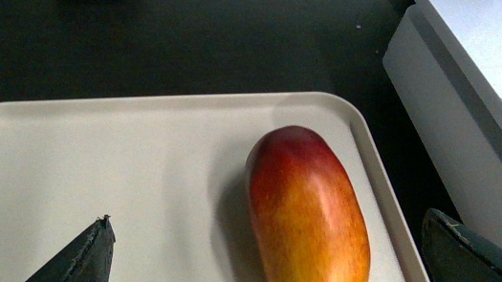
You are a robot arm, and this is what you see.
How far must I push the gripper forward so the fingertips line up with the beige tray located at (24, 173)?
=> About 13.9 centimetres
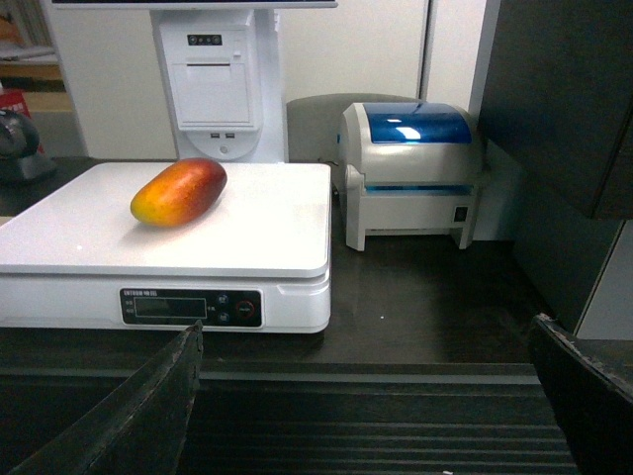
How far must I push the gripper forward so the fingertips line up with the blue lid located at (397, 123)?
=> About 43.2 centimetres
